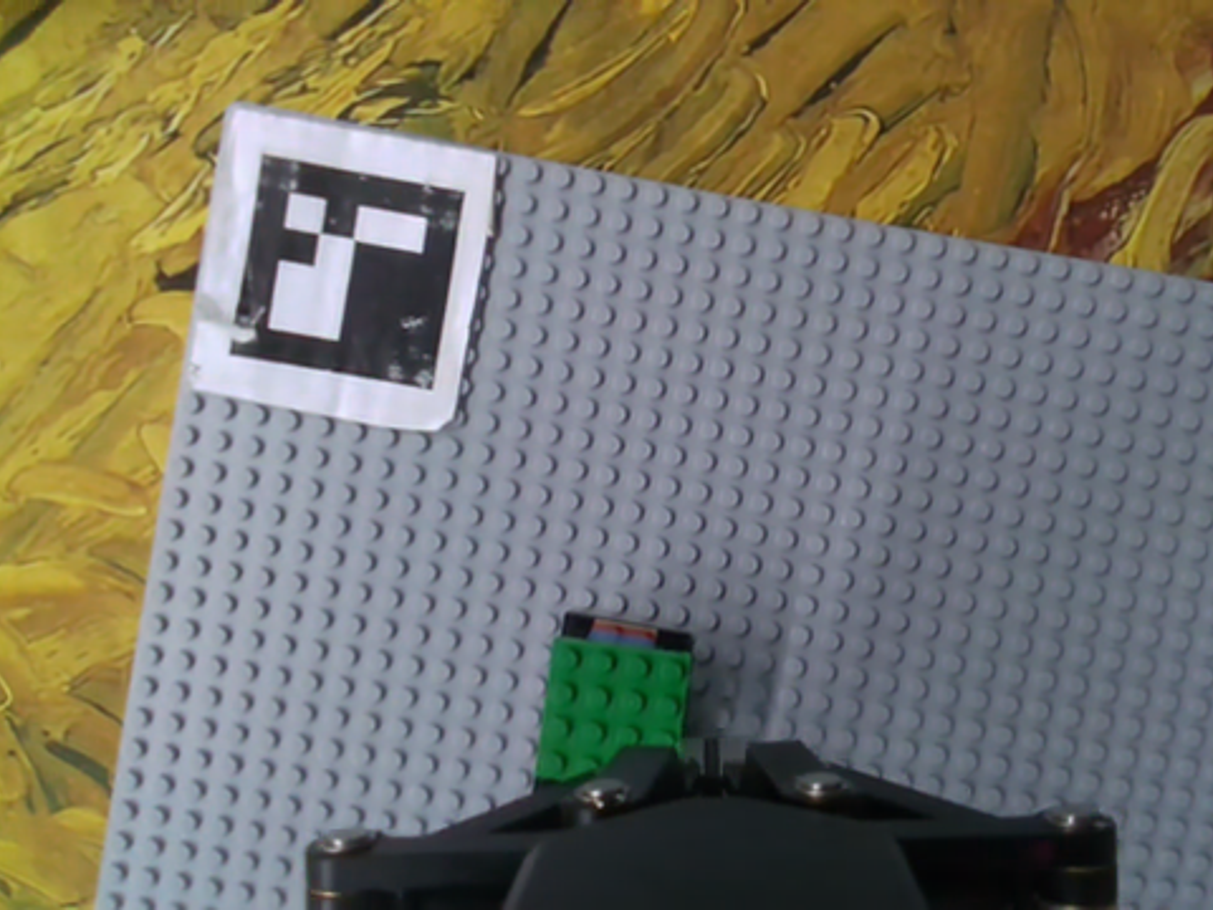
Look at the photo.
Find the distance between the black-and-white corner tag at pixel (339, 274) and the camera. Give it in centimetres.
Approximately 28 centimetres.
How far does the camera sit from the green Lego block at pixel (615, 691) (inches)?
It's roughly 10 inches from the lens.
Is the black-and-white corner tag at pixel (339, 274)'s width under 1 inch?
no
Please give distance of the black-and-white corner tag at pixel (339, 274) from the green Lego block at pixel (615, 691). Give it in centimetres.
They're about 12 centimetres apart.
